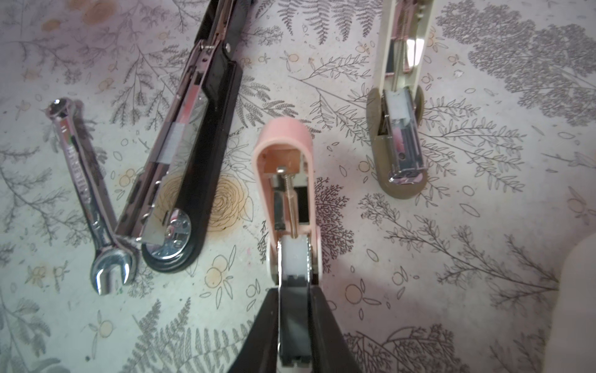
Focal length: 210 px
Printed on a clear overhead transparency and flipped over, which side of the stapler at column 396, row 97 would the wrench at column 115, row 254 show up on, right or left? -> right
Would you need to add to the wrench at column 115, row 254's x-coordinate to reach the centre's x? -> yes
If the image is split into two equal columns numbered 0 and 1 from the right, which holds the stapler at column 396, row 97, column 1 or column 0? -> column 0
